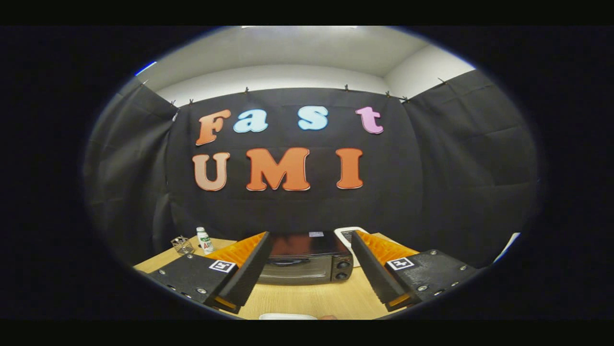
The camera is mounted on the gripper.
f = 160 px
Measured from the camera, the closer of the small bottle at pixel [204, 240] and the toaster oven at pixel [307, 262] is the toaster oven.
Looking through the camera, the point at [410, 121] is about 938 mm away.
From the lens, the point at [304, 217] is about 875 mm away.
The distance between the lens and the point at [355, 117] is 907 mm.
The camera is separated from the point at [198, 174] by 850 mm.
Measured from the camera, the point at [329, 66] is 1210 mm away.
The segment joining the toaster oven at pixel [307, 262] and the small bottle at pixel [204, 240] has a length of 476 mm.
